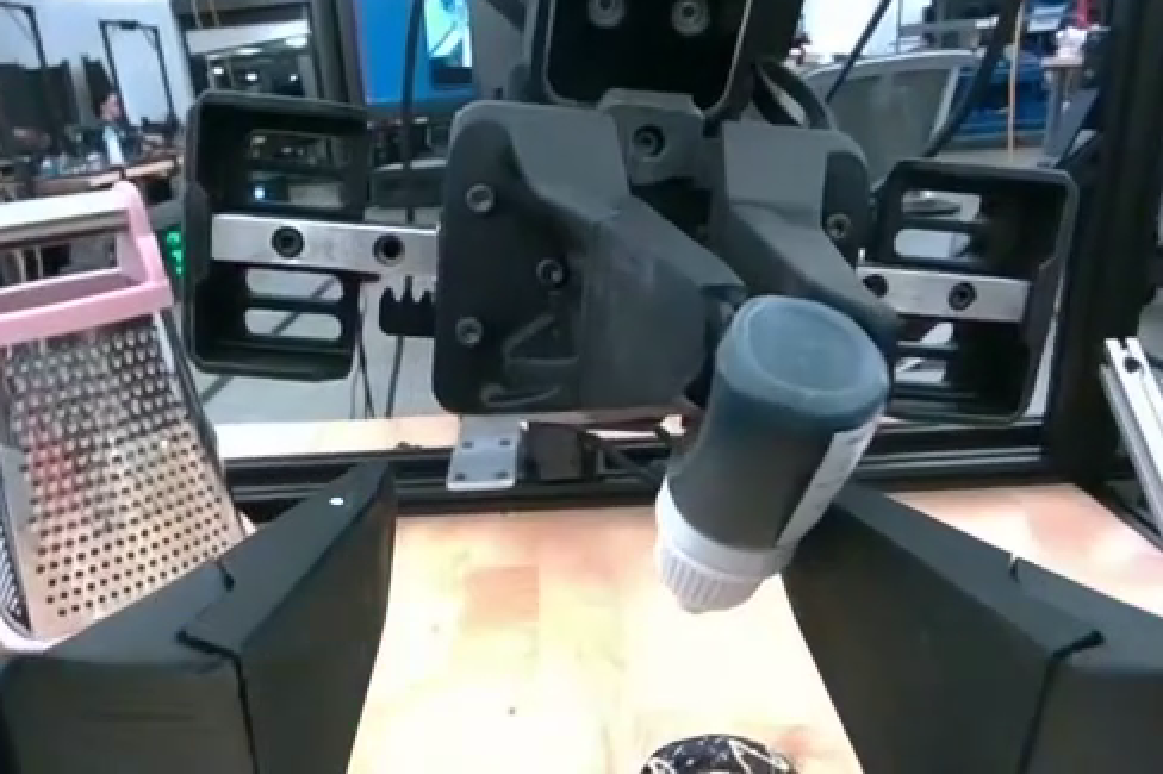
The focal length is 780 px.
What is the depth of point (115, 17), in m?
4.704
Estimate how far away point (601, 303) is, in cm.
11.7
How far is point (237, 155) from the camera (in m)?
0.155
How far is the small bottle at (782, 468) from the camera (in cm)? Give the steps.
True size ≈ 1.6 cm
Edges: (697, 434), (838, 491)
Apparent size = √((838 - 697)² + (491 - 434)²) = 152 px
Depth = focal length · true size / apparent size = 780 · 1.6 / 152 = 8.2 cm
